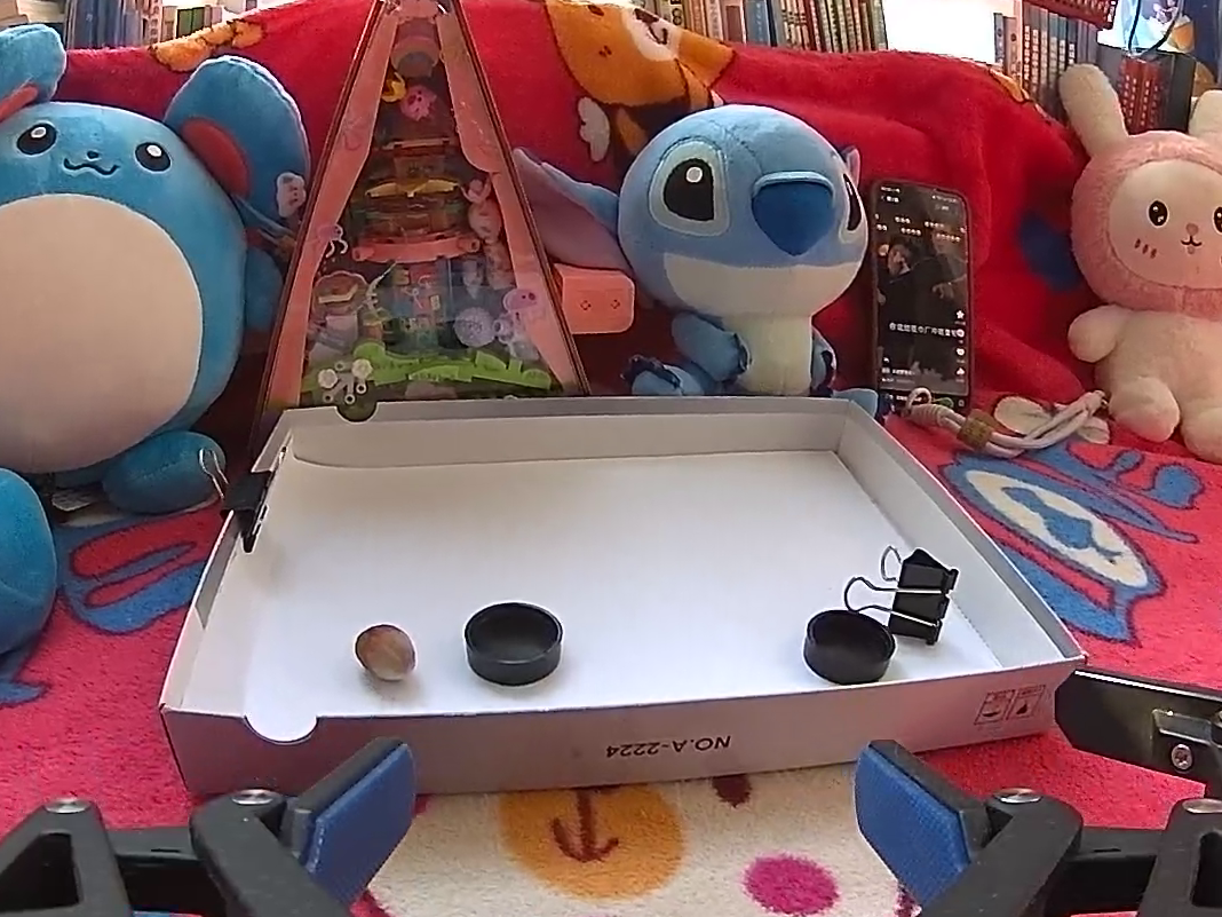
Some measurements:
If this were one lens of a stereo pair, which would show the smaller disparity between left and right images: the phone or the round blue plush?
the phone

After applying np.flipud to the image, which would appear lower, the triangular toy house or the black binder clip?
the triangular toy house

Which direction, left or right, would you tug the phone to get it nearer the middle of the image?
left

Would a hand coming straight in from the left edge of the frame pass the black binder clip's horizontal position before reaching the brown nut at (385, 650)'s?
no

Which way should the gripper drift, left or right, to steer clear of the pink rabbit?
left

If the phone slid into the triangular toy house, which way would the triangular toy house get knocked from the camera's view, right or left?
left

